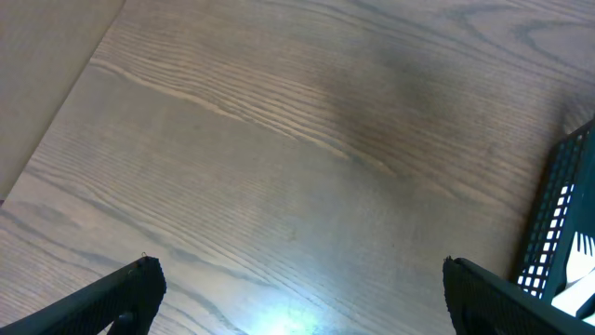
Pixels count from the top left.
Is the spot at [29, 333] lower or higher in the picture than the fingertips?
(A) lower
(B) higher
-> A
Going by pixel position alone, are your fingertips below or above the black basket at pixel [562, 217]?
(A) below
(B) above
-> A
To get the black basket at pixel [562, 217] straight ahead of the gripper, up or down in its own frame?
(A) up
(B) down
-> B
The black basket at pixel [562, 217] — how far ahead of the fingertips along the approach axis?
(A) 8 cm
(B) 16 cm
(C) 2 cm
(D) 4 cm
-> B
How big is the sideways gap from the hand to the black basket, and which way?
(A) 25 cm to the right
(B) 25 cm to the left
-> A
